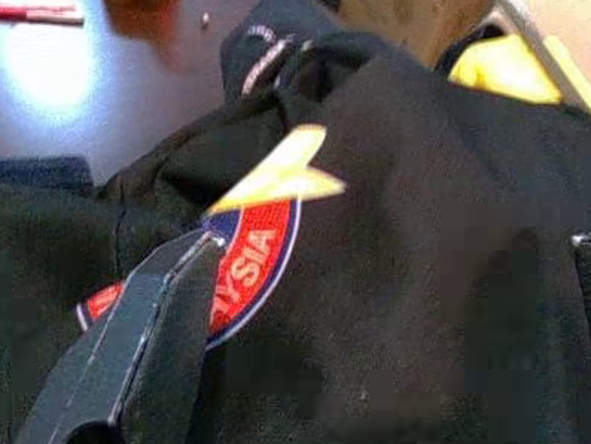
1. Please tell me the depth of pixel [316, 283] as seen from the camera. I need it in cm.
13.3
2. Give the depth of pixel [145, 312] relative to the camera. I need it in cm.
8.5
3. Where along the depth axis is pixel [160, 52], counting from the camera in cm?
43.2
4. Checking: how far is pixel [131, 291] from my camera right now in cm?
8.9
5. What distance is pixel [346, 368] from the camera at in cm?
12.3
